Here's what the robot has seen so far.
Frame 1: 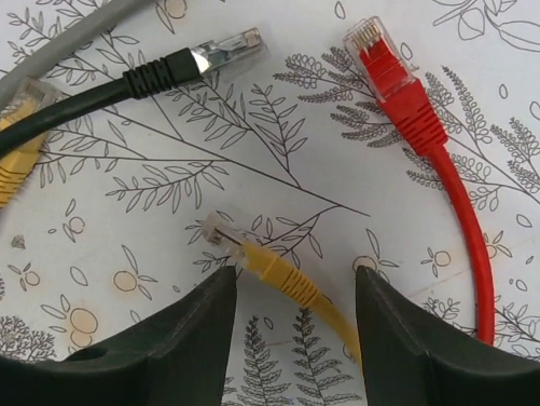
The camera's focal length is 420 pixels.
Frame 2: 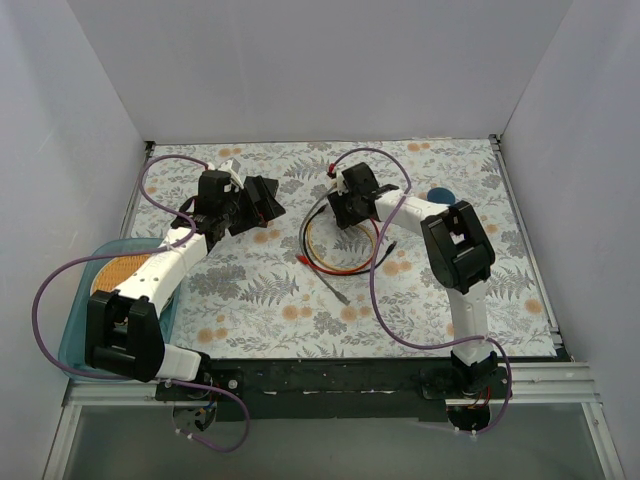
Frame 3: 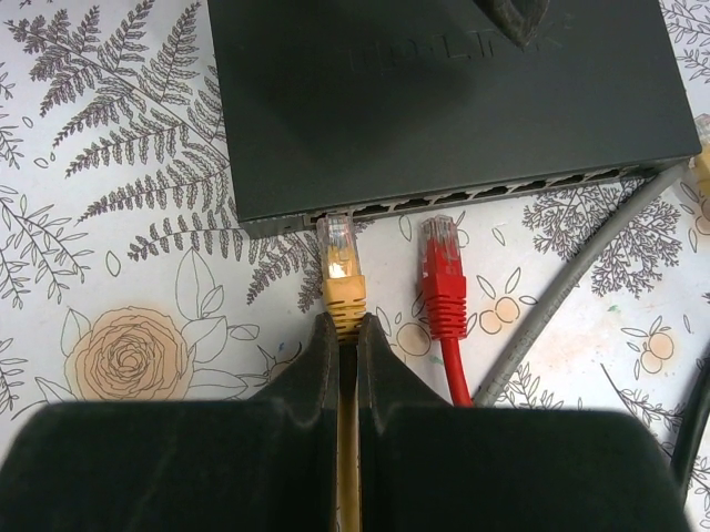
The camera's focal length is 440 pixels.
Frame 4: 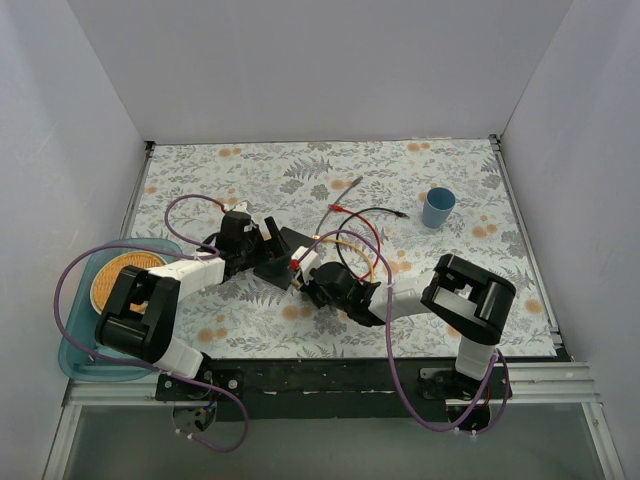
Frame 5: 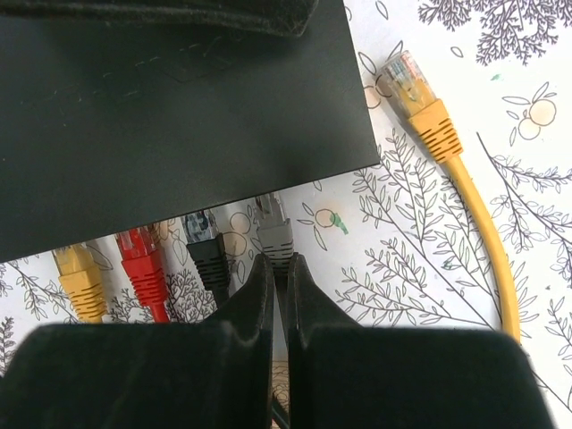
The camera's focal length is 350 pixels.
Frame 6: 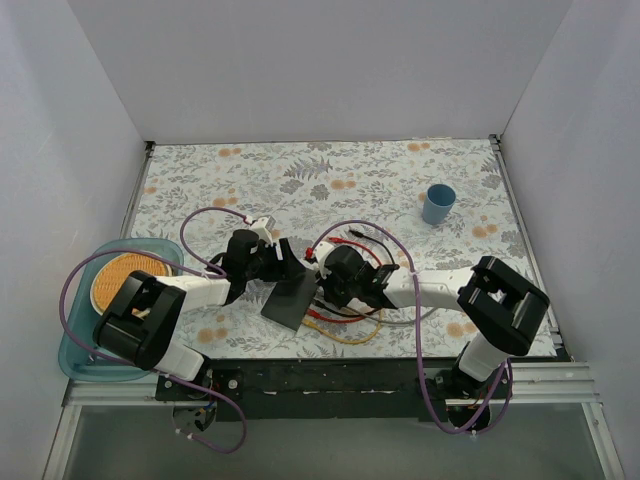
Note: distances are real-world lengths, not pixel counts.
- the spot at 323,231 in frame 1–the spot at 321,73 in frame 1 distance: 53 mm
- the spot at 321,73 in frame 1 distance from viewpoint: 140 mm
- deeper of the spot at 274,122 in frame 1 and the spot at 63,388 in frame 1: the spot at 274,122 in frame 1
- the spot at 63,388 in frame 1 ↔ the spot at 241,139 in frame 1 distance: 109 mm
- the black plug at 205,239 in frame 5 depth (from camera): 141 mm
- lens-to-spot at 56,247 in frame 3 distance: 153 mm
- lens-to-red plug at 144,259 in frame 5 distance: 142 mm
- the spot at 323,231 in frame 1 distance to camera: 149 mm
